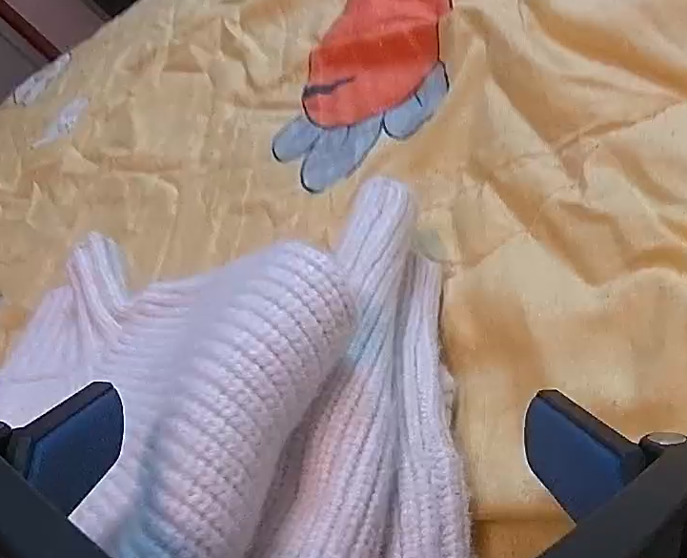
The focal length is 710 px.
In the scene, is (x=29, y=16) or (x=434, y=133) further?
(x=29, y=16)

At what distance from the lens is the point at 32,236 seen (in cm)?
48.5

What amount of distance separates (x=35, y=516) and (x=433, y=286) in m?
0.158

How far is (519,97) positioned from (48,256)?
0.333 m

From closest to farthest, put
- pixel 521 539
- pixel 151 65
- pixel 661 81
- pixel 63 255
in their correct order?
pixel 521 539
pixel 661 81
pixel 63 255
pixel 151 65

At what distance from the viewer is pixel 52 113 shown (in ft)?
2.084

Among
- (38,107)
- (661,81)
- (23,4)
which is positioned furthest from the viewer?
(23,4)

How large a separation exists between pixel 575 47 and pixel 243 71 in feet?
0.749

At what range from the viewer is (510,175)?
0.758 feet

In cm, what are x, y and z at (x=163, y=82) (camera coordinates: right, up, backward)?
(-12.7, 13.7, -47.5)

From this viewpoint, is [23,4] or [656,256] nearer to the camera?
[656,256]

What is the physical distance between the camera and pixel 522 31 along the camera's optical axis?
256mm

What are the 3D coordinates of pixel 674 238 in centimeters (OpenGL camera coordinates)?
(8.9, 1.0, -17.7)

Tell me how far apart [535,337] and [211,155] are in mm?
242

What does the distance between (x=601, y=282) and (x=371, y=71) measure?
179 mm

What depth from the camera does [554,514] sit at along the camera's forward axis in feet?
0.519

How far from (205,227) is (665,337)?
9.16 inches

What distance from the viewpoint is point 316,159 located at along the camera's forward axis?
0.310 m

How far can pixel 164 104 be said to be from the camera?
0.457 metres

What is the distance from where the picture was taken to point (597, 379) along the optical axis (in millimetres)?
171

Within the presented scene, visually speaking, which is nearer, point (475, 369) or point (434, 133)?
point (475, 369)

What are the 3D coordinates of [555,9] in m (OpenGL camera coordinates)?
(0.085, 0.105, -0.258)

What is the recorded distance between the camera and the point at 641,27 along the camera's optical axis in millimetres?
228
